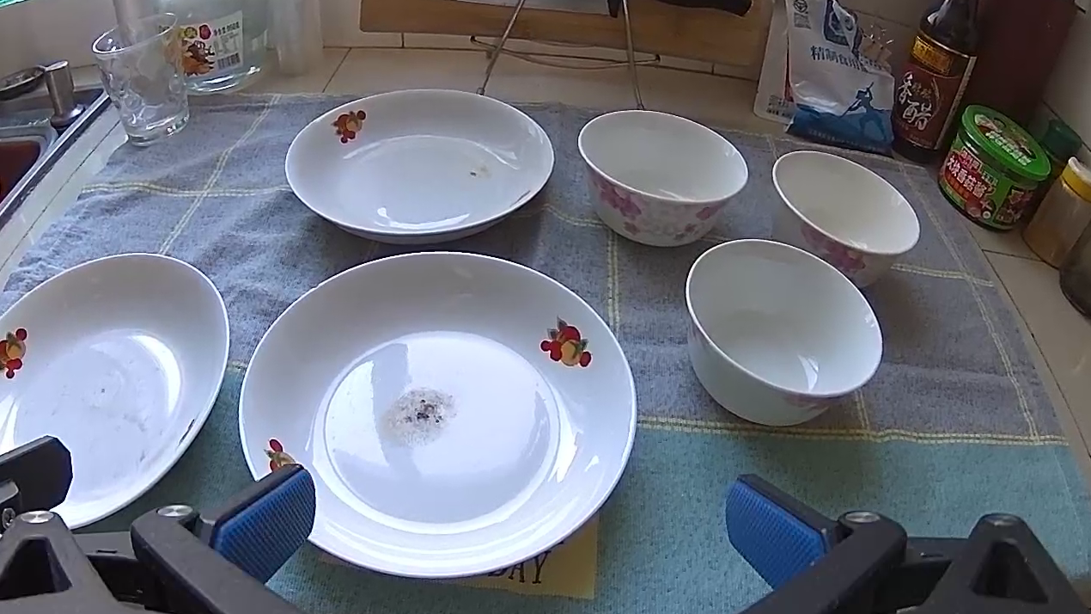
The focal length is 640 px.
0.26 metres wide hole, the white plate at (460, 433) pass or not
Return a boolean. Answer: true
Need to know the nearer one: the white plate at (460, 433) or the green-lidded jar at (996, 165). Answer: Depth-wise, of the white plate at (460, 433) and the green-lidded jar at (996, 165), the nearer is the white plate.
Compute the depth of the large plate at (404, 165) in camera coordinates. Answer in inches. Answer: Along the camera's viewing axis, the large plate at (404, 165) is 17.8 inches out.
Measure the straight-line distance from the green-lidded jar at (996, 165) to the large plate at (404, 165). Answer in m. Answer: The distance from the green-lidded jar at (996, 165) to the large plate at (404, 165) is 0.511 metres.
